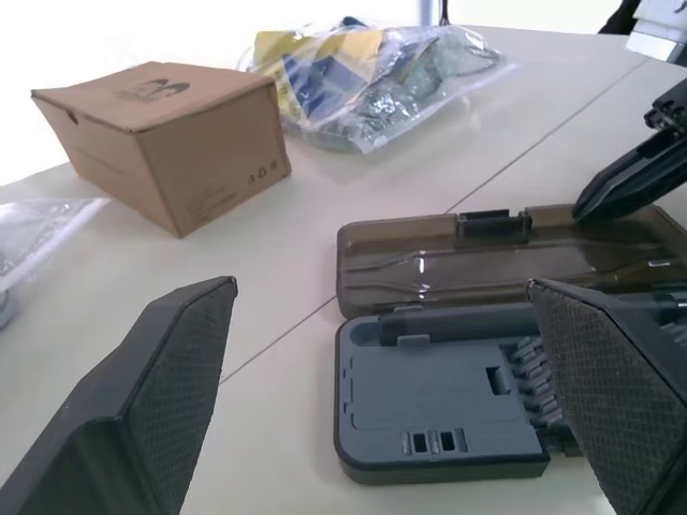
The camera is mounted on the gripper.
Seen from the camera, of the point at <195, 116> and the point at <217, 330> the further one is the point at <195, 116>.
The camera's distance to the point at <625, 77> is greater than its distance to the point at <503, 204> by 7.0 in.
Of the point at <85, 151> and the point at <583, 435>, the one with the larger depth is the point at <85, 151>.
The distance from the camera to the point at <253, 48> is 19.8 in.
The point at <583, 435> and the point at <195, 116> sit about 12.4 in from each other.
